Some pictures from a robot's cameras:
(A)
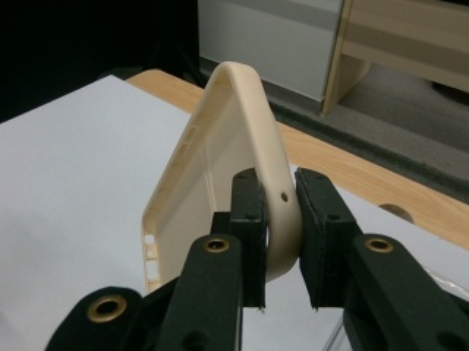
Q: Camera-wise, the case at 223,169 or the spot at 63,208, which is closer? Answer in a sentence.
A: The case at 223,169 is the nearer one.
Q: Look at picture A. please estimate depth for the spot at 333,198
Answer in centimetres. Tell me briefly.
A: Looks like 8.5cm.
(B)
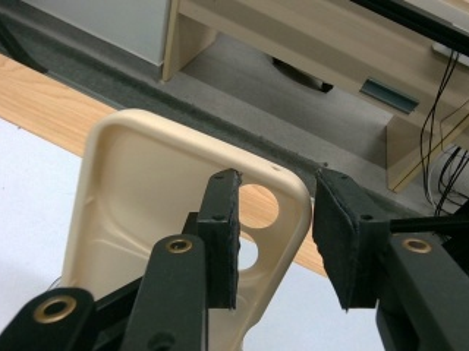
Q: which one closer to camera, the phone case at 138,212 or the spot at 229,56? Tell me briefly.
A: Going with the phone case at 138,212.
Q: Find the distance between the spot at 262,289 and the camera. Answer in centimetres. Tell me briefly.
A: 13.2cm, roughly.
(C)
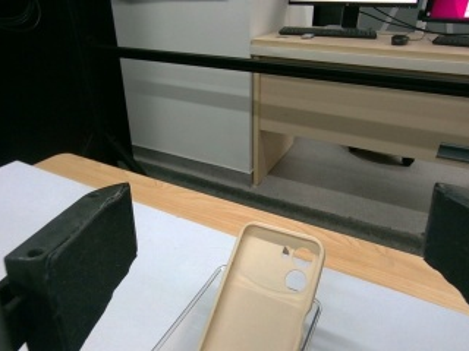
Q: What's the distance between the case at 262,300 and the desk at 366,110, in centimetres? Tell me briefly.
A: approx 118.7cm
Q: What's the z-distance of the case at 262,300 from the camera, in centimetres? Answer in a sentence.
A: It's about 27.4cm away.
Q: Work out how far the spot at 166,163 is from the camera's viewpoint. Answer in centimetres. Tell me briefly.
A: Maybe 196.7cm.
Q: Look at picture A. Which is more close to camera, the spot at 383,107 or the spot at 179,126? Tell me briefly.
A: The spot at 179,126, it seems.
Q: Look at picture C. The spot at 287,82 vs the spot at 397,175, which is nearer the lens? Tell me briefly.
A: The spot at 287,82, I think.
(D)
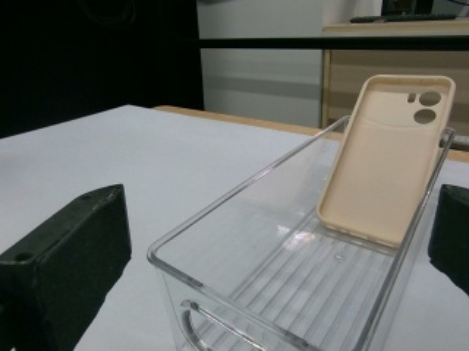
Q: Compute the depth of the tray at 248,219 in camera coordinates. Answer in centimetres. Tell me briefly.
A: Estimated at 20.9cm.
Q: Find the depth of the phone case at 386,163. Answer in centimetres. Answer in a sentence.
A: I'd estimate 26.9cm.
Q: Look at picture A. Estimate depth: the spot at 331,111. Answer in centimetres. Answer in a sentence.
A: The camera is 165.2cm from the spot at 331,111.
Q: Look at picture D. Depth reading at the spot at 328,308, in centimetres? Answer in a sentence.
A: Its depth is about 19.2cm.
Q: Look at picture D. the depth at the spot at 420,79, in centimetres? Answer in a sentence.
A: It's roughly 29.1cm from the lens.
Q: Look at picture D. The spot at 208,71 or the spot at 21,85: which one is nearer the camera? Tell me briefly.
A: Going with the spot at 21,85.
